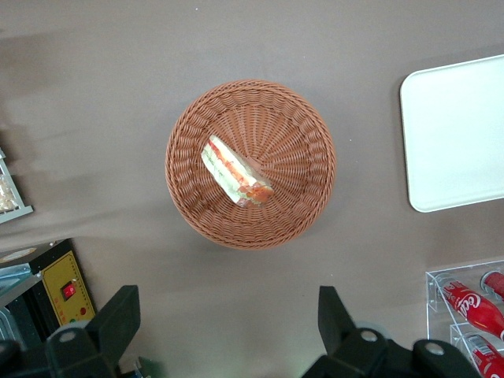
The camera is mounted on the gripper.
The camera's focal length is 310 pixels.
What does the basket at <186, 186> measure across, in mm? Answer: About 290 millimeters
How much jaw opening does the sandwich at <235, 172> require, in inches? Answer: About 2.3 inches
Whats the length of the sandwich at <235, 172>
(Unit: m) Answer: About 0.143 meters
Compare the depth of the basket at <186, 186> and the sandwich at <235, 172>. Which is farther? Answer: The basket
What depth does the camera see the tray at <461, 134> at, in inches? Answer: About 22.4 inches
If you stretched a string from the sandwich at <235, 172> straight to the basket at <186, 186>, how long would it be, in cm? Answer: About 12.6 centimeters
